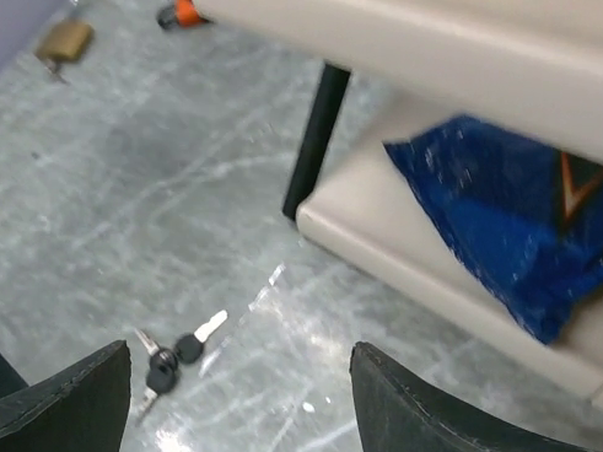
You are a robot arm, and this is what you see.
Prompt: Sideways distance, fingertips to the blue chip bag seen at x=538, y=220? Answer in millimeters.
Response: Right by 161 mm.

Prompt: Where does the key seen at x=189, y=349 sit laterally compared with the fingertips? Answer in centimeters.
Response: Left by 4.9 cm.

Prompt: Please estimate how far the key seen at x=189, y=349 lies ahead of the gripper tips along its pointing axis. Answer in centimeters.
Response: 13.0 cm.

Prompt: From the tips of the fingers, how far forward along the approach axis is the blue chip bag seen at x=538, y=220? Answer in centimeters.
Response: 12.1 cm.

